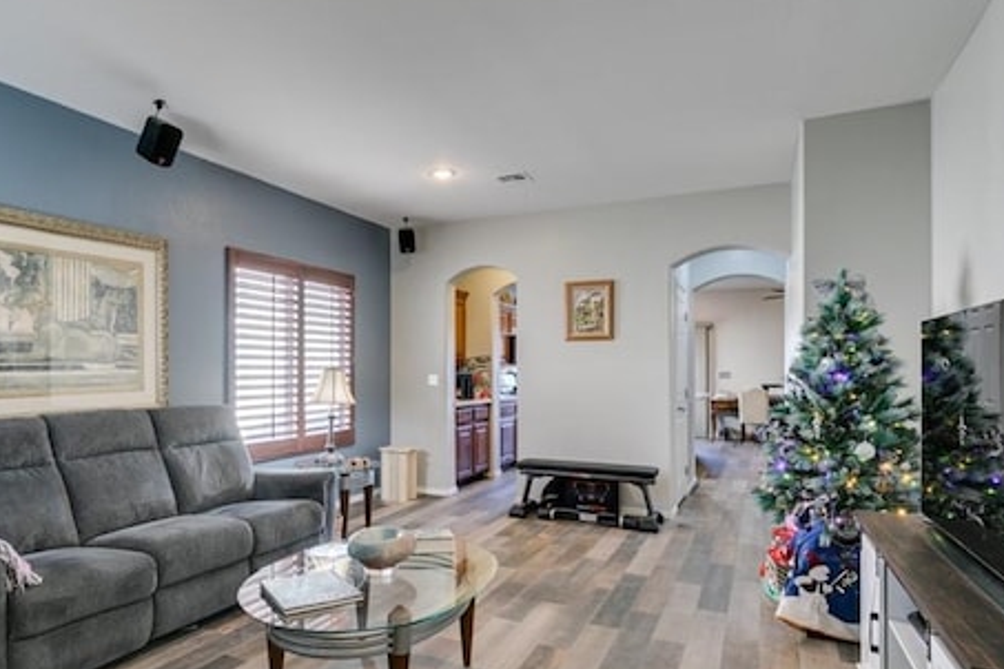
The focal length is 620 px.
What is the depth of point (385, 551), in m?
2.682
